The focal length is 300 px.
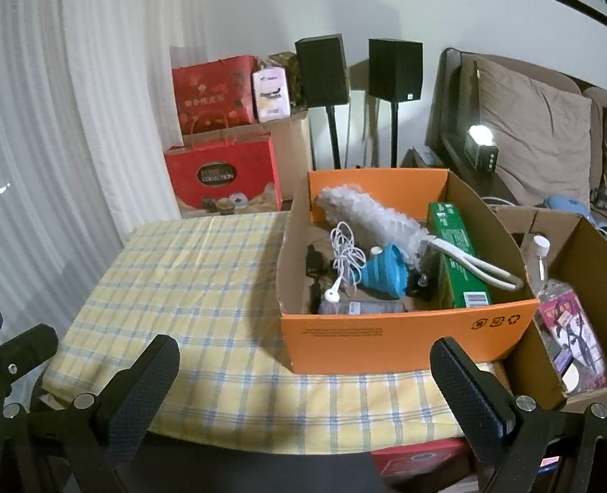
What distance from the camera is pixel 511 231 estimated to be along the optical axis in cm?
43.2

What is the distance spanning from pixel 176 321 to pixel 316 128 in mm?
986

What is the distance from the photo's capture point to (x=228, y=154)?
770 millimetres

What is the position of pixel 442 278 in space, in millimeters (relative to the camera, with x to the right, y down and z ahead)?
(163, 37, 329)

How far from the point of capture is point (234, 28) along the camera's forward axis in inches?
37.49

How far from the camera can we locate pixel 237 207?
870 mm

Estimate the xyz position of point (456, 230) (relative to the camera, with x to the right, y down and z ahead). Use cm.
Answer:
(20.1, -2.2, 36.4)

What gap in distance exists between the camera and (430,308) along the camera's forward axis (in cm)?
33.9

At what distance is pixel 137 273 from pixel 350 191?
1.203 feet

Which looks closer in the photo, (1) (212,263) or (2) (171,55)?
(1) (212,263)

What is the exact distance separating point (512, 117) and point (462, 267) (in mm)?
815

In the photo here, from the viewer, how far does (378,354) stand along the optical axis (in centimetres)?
25.7

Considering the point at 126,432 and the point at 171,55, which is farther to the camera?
the point at 171,55

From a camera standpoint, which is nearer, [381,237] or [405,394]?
[405,394]

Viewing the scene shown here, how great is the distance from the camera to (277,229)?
51.3cm

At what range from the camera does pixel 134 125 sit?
569mm

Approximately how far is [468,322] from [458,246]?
13.9cm

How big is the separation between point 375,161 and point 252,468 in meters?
1.226

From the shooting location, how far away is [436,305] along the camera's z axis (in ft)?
1.116

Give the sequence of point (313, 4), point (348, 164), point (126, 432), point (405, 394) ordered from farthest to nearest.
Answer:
point (348, 164) > point (313, 4) > point (405, 394) > point (126, 432)

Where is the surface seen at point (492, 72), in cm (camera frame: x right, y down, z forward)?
(63.5, -58.8, 75.2)

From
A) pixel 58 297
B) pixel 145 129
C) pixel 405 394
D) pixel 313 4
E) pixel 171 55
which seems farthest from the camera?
pixel 313 4

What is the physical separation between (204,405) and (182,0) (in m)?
1.206
